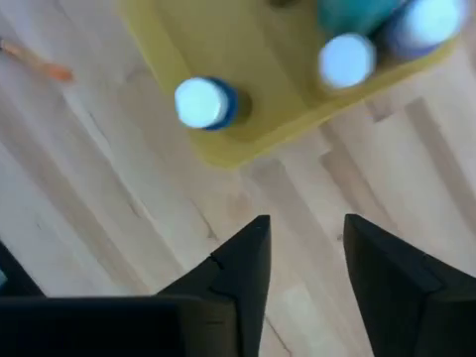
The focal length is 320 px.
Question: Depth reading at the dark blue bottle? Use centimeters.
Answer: 18

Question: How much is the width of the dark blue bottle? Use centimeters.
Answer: 3

